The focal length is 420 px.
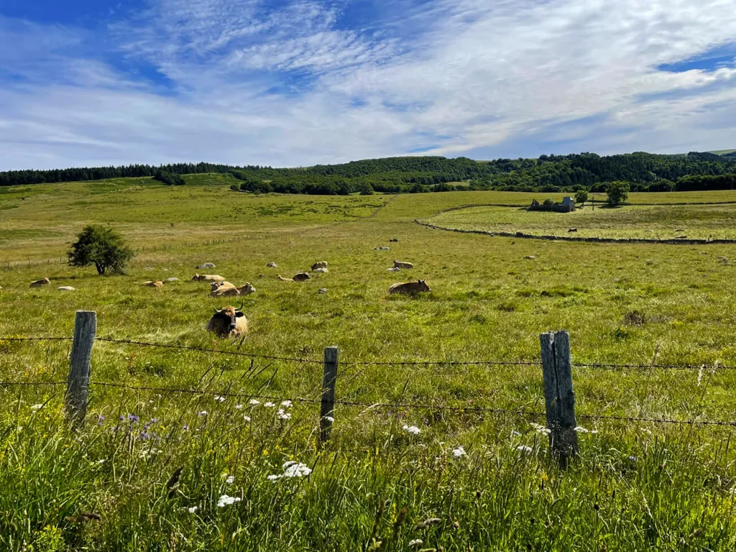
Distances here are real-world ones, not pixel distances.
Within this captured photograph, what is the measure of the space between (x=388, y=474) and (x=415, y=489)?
336 mm

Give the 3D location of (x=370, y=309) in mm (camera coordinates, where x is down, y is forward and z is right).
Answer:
(1342, 16812, 101)

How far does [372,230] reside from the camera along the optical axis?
71.9 meters

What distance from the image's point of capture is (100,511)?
296 cm

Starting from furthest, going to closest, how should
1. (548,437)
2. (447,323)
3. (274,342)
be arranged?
(447,323)
(274,342)
(548,437)

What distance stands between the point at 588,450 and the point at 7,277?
37.1m

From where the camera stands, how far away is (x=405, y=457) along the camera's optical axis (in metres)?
4.01

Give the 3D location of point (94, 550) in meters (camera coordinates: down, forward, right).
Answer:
(1.80, 2.75, -1.80)

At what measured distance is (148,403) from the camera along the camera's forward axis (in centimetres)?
585

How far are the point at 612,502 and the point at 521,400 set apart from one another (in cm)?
447

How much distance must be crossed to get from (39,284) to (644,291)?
107ft

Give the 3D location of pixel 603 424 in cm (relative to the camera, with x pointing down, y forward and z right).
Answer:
(221, 624, 351)

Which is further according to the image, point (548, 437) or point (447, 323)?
point (447, 323)

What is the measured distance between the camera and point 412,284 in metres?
20.2

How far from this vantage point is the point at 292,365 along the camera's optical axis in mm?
9938

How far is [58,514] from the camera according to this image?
2.96 metres

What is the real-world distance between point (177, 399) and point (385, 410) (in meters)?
3.67

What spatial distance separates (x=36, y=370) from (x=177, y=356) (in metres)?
3.01

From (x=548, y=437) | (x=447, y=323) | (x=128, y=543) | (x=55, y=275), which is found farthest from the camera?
(x=55, y=275)

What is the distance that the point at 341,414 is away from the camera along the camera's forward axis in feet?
24.0

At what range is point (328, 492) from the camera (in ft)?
11.0

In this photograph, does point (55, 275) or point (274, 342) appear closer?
point (274, 342)

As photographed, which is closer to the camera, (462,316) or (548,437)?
(548,437)
